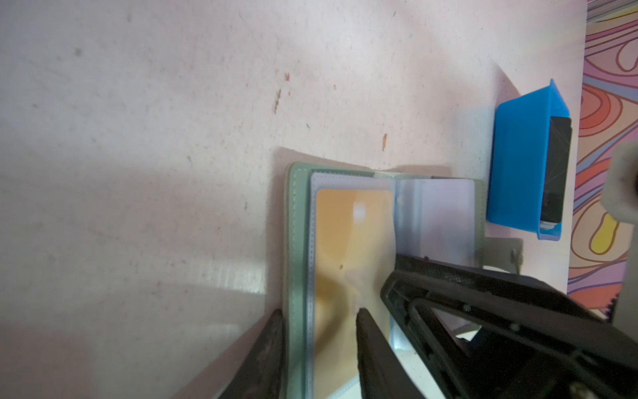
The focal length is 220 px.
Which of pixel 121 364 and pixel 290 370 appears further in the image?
pixel 290 370

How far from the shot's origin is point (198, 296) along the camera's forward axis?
80 millimetres

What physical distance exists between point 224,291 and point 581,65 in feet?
2.707

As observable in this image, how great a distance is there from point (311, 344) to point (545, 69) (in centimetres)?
47.5

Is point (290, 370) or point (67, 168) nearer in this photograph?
point (67, 168)

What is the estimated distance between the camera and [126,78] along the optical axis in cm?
6.5

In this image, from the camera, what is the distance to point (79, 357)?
0.063 metres

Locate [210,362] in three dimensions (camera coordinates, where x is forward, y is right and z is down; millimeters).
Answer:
(83, -41, 58)

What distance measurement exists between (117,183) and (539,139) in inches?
11.03

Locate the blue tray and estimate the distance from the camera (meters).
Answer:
(517,155), 0.204 meters

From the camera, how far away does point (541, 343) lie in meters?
0.079

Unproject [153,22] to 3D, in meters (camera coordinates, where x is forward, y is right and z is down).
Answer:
(0.068, -0.051, -0.050)

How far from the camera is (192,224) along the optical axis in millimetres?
77

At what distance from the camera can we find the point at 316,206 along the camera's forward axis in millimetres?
91

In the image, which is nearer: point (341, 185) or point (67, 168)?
point (67, 168)

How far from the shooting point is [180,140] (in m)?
0.073

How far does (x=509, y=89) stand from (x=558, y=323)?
0.259 m

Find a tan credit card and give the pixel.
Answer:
(352,234)

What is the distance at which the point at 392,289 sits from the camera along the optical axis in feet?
0.352
